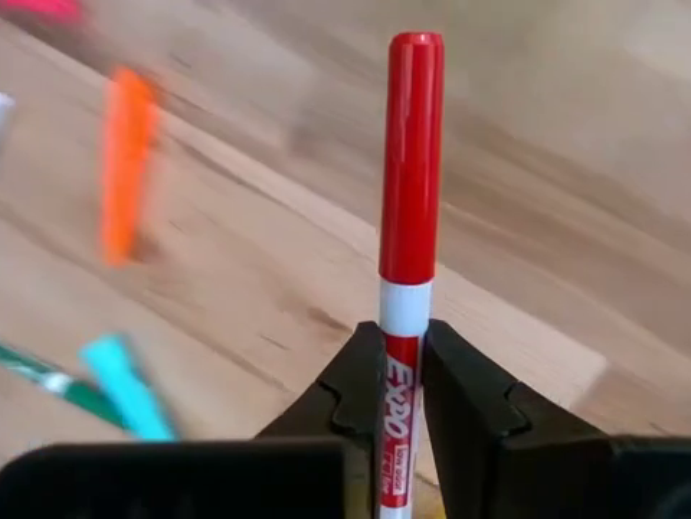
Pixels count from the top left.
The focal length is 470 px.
(1) Which object lies further away from the lens, the surface at (354, 150) or the red Expo marker at (412, 172)?
Solution: The surface at (354, 150)
(2) Depth-wise, which is further back, the white printed barrel at (405, 325) or the surface at (290, 209)?
Solution: The surface at (290, 209)
(3) Which sits closer to the camera, the surface at (124, 273) or the surface at (513, 362), in this frame?
Solution: The surface at (513, 362)
(4) Between the white printed barrel at (405, 325) and the surface at (354, 150), what's the distance? Report lengths in m.
Solution: 0.099 m
(5) Is it more than 0.1 m from the camera to the surface at (543, 381)?
Solution: Yes
